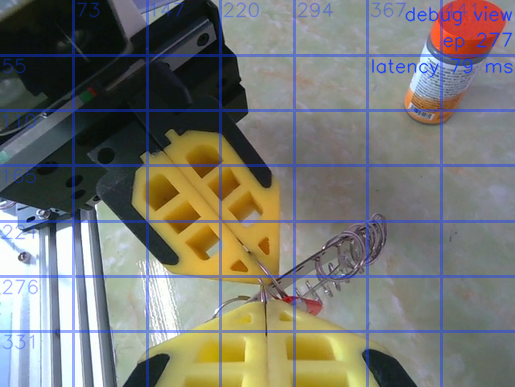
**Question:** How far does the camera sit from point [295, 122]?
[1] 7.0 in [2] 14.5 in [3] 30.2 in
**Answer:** [2] 14.5 in

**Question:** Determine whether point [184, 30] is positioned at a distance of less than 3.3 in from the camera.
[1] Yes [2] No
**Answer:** [2] No

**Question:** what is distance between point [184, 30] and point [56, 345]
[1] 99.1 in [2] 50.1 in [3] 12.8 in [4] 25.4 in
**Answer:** [3] 12.8 in

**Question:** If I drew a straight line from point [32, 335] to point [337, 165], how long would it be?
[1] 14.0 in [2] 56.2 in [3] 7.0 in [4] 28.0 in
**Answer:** [1] 14.0 in

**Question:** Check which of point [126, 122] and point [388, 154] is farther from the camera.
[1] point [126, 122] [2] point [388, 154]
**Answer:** [2] point [388, 154]

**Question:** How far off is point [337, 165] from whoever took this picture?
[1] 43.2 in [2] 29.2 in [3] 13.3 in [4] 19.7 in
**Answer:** [3] 13.3 in

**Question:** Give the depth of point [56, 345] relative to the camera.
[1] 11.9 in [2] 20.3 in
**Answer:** [1] 11.9 in

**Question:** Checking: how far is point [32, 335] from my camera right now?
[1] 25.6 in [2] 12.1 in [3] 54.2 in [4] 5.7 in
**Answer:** [2] 12.1 in

